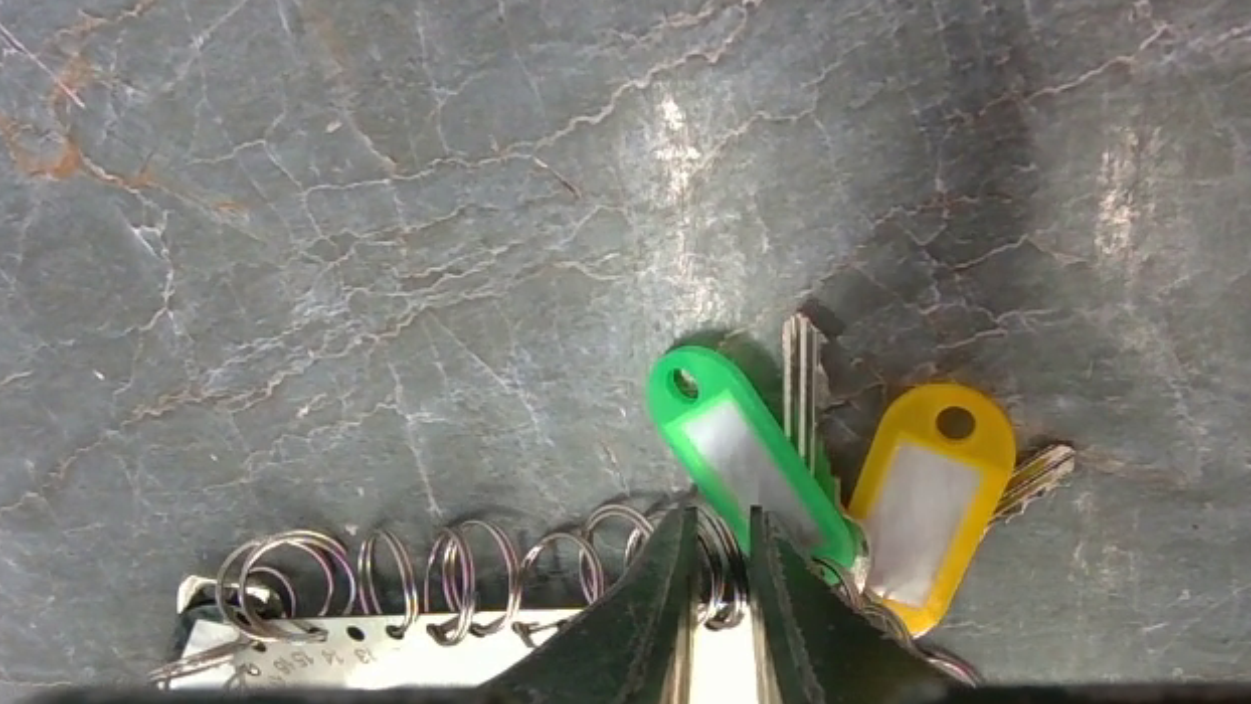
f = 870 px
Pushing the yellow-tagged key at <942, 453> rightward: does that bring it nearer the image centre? no
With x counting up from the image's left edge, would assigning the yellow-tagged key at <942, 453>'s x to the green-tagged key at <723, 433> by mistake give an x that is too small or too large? too large
